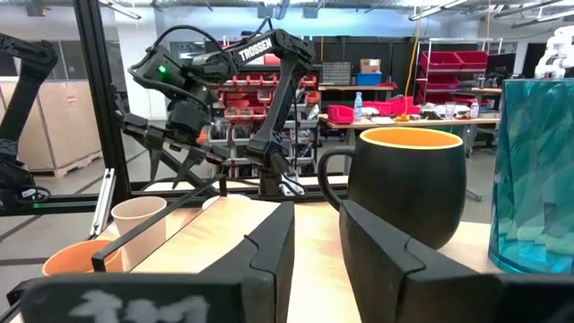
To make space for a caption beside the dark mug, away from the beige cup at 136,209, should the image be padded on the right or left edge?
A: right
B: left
A

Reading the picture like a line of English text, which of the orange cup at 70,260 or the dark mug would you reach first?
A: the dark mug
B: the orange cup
B

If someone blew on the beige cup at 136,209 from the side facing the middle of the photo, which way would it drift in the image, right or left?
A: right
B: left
B

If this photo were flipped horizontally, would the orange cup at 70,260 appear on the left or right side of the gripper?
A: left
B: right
B

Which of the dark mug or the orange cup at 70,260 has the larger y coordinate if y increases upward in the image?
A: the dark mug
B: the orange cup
A

